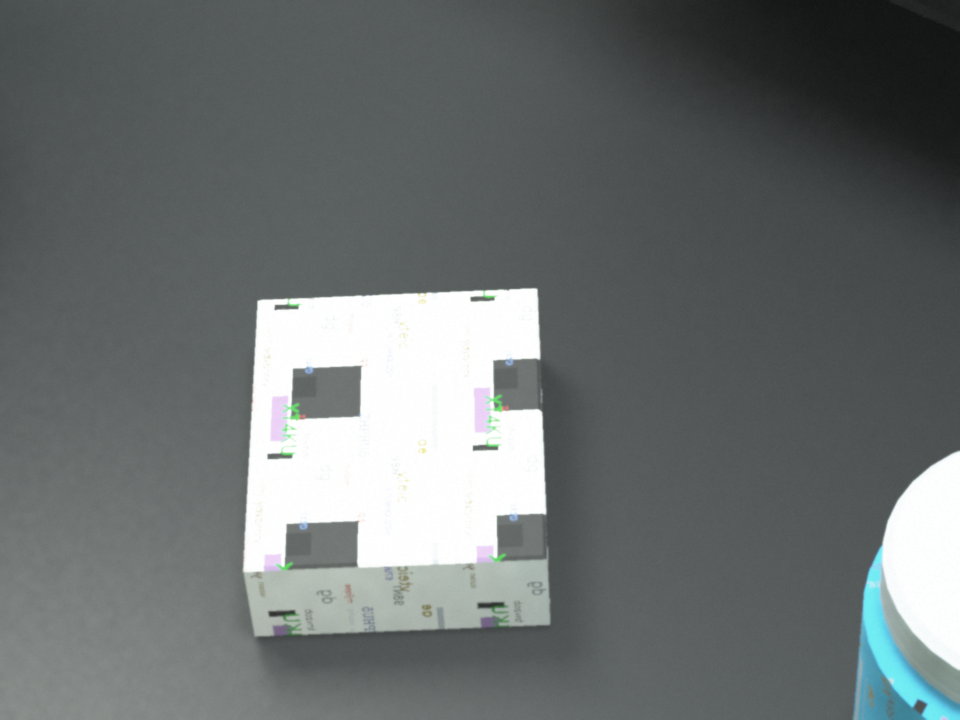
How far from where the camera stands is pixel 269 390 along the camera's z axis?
0.723 meters

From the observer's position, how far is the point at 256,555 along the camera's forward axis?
0.687 meters

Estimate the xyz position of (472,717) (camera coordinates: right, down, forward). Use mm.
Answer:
(-2, 87, 685)

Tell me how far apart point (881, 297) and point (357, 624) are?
0.178m

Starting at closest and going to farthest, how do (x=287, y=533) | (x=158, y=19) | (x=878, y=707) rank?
(x=878, y=707), (x=287, y=533), (x=158, y=19)

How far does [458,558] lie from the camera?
26.89 inches

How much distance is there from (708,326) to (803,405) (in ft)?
0.124

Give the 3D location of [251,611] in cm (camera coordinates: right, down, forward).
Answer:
(-5.6, 6.2, 69.6)

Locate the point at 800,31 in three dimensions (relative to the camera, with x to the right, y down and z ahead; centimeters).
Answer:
(9.6, -9.9, 84.8)

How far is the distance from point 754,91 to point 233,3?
0.538 feet

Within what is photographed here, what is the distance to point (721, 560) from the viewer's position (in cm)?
71.4

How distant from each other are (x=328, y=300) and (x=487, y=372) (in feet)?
0.164

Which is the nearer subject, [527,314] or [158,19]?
[527,314]

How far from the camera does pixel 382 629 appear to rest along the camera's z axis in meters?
0.702

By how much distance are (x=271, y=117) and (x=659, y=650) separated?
0.225 m

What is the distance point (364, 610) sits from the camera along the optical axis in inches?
27.42

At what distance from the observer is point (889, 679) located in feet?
1.942

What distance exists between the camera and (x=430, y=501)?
2.282 ft

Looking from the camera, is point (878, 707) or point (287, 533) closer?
point (878, 707)

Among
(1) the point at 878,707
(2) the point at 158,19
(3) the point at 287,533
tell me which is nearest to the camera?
(1) the point at 878,707

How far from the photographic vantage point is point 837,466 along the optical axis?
0.733 meters

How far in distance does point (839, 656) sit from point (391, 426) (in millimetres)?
125
